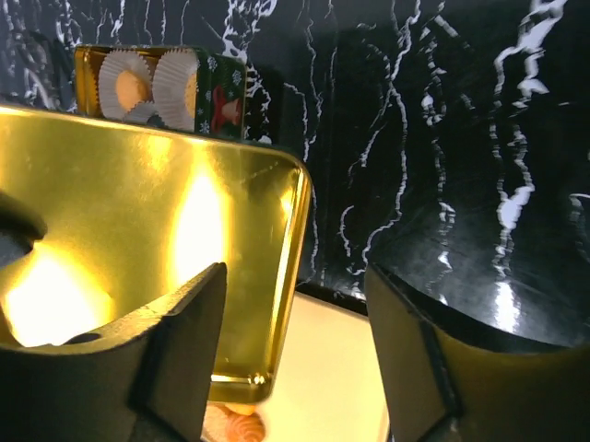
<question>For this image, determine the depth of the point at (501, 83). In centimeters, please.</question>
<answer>Approximately 20.9 centimeters</answer>
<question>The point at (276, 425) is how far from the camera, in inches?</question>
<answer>Approximately 14.1 inches</answer>
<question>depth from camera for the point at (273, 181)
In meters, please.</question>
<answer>Approximately 0.151 meters</answer>
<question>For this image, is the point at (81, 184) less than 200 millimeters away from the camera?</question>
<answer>Yes</answer>
